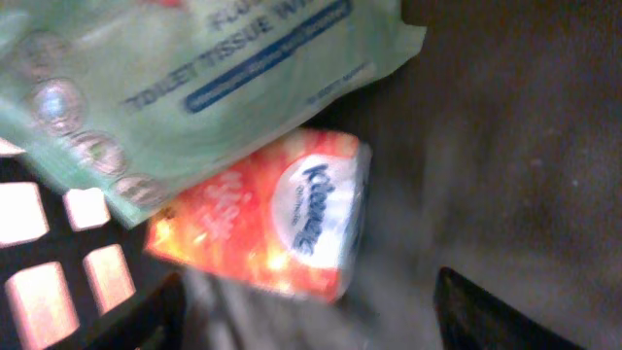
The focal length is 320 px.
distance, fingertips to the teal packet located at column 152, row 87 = 7.0 centimetres
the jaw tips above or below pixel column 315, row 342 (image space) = above
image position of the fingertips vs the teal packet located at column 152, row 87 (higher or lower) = lower
